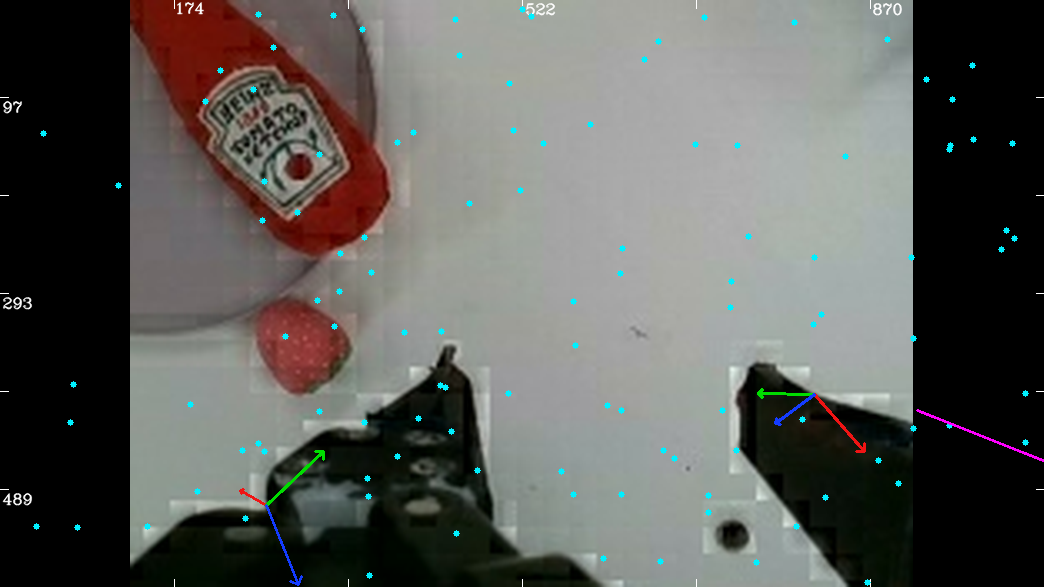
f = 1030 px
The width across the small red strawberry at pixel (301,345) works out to 4.8 centimetres.
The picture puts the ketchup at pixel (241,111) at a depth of 48.8 centimetres.
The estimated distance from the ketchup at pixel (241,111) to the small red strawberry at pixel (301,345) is 12.1 centimetres.
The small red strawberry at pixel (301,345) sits 51.7 centimetres from the camera.
